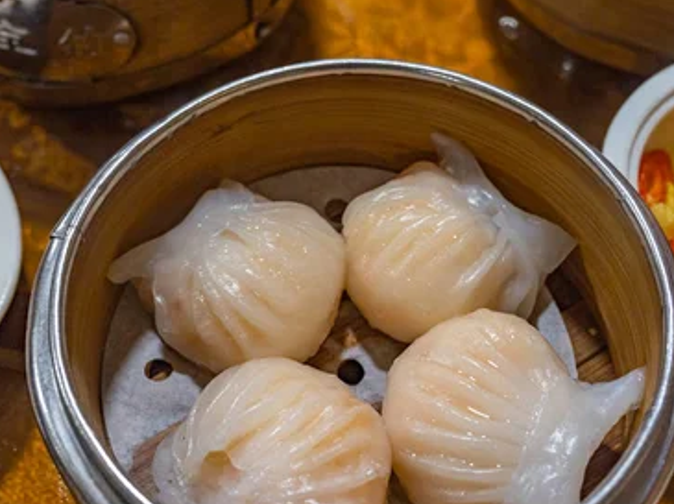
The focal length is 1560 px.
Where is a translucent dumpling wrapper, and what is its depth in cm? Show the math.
Pixel: (495, 427)
Edge pixels: (386, 396), (593, 451)
Span in pixels = √((593 − 386)² + (451 − 396)²) = 214 px
True span ≈ 4.9 cm
Depth = focal length × true span ÷ span in pixels = 1560 × 4.9 ÷ 214 = 35.7 cm
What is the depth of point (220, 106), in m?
0.379
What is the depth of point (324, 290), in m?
0.384
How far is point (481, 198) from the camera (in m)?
0.396
